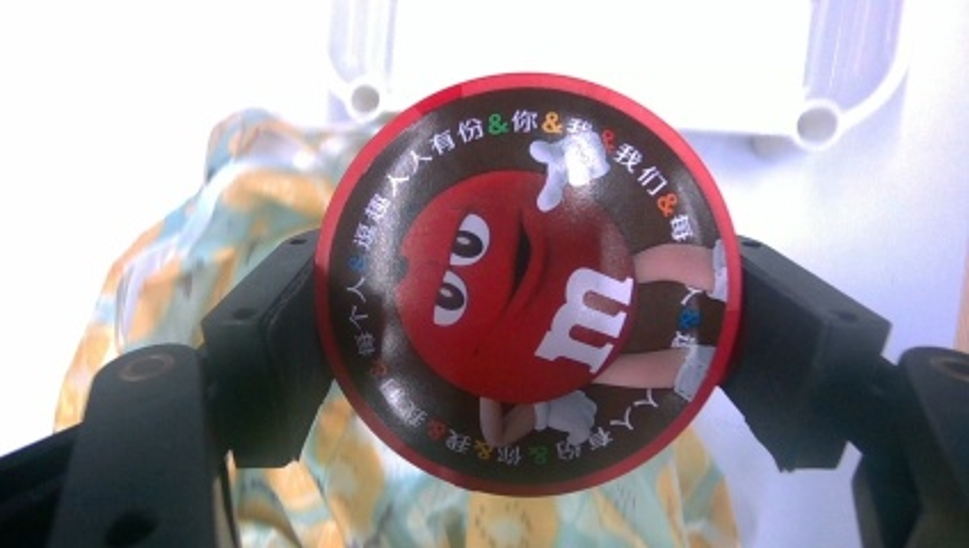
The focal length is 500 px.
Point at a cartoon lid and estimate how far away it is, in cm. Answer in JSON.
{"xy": [529, 256], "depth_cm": 8.0}
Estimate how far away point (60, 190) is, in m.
0.273
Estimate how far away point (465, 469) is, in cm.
8.8
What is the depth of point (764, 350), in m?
0.081
